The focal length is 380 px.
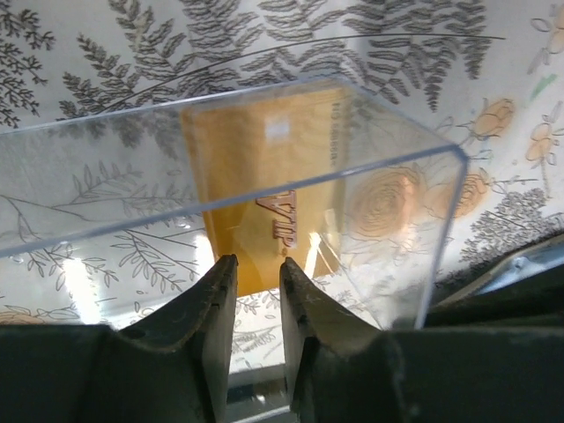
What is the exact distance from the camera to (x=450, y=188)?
0.19 meters

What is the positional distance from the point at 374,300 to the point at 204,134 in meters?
0.14

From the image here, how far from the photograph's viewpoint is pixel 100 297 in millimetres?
157

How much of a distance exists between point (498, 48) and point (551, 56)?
29 millimetres

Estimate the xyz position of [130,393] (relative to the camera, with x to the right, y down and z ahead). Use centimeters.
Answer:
(-1.7, 2.0, 4.1)

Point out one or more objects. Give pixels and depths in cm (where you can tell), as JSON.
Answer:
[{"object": "clear plastic tray", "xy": [63, 203]}, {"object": "orange-yellow credit card", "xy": [265, 176], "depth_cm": 14.0}]

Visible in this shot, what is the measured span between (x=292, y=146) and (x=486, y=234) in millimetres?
139

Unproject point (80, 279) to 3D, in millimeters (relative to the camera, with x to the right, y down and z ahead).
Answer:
(-82, 28, 149)

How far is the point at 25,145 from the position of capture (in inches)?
4.53

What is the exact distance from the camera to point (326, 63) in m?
0.13

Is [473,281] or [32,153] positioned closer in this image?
[32,153]

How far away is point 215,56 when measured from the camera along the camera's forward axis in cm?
11.8

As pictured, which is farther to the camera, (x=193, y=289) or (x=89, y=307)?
(x=89, y=307)

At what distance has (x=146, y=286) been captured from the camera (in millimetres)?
161

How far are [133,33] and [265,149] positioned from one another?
0.181 feet

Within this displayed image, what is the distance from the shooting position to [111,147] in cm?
12.4

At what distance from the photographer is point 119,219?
139 mm

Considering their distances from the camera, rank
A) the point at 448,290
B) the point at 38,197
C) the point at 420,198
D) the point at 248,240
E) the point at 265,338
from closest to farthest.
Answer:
the point at 38,197
the point at 248,240
the point at 420,198
the point at 265,338
the point at 448,290
